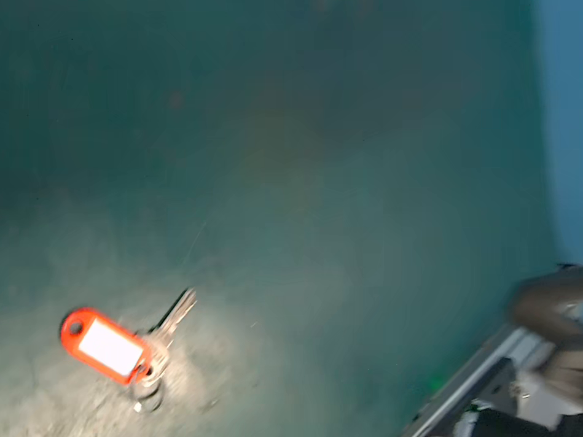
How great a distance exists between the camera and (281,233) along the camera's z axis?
26.3 cm

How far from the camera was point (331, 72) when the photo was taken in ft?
0.960

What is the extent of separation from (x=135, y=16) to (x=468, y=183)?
12.86 inches

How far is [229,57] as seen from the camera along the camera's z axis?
0.238 meters

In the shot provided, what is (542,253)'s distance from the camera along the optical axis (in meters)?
0.539

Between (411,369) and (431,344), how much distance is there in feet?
0.108

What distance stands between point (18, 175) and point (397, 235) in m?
0.270

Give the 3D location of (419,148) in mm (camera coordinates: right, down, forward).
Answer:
(101, -50, 362)

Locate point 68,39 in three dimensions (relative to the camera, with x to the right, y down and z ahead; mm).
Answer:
(-100, -74, 180)

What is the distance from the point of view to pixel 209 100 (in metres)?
0.228

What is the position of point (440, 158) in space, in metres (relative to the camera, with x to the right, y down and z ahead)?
(0.124, -0.045, 0.383)

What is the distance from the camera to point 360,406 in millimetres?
316

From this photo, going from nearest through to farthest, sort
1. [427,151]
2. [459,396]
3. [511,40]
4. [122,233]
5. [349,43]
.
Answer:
[122,233] → [349,43] → [427,151] → [459,396] → [511,40]

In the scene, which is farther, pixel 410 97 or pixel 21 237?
pixel 410 97

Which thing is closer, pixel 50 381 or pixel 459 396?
pixel 50 381

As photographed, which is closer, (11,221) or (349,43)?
(11,221)

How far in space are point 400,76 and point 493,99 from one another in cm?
14.8

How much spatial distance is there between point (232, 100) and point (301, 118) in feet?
0.175

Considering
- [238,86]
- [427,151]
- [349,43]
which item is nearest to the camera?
[238,86]

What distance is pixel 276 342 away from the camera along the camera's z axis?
260mm

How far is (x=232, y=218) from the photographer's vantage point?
0.780 ft

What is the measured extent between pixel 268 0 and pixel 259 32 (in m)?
0.020

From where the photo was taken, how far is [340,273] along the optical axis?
0.300 meters
